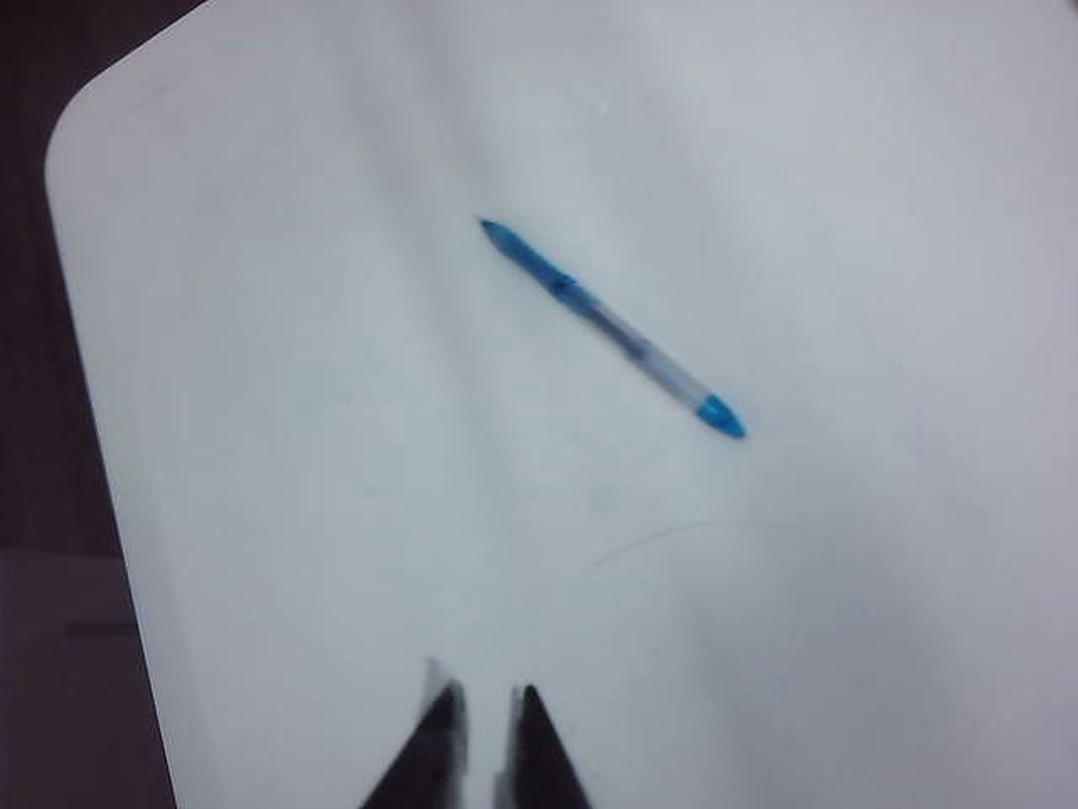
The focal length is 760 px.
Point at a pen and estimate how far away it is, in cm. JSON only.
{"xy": [686, 388], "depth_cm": 28.5}
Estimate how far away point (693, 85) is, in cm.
30.8
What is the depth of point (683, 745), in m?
0.262
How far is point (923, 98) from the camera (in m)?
0.280
